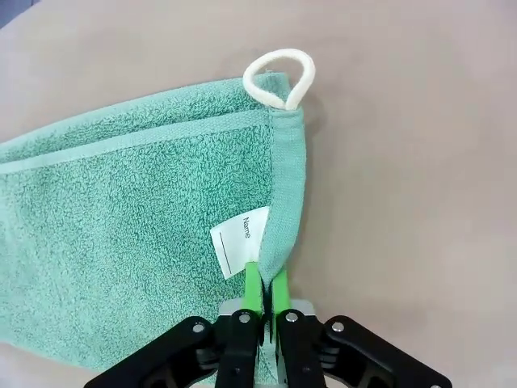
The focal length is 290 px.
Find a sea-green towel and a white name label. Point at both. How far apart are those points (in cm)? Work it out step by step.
Sea-green towel: pixel (122, 202), depth ≈ 14.2 cm
White name label: pixel (239, 242), depth ≈ 13.8 cm
Difference across the image ≈ 6.5 cm
Depth difference = 14.2 - 13.8 = 0.4 cm
Total distance = √(difference across the image² + depth difference²) = √(6.5² + 0.4²) = 6.5 cm
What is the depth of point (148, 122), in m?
0.14
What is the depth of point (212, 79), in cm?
14.1
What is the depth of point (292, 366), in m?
0.08
